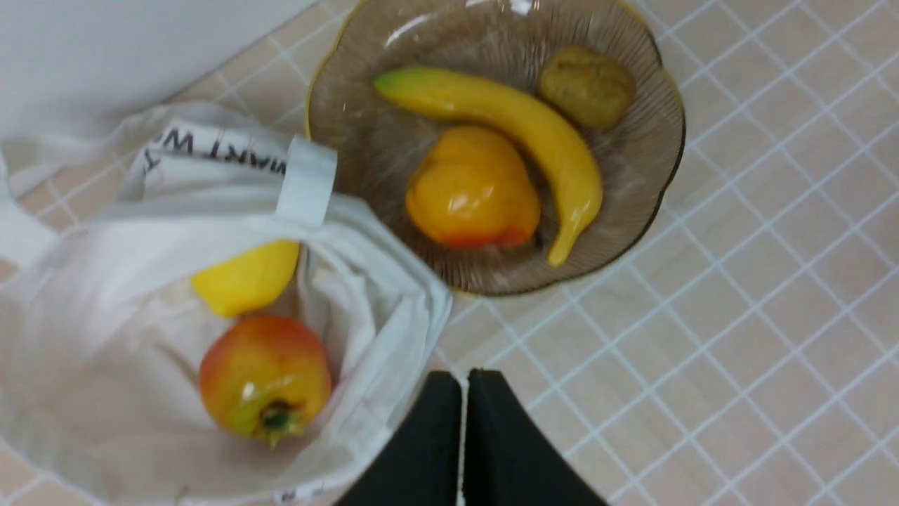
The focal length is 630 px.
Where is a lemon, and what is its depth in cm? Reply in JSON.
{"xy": [239, 285], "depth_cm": 37.7}
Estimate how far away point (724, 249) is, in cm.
43.4
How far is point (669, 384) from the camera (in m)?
0.419
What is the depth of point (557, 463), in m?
0.084
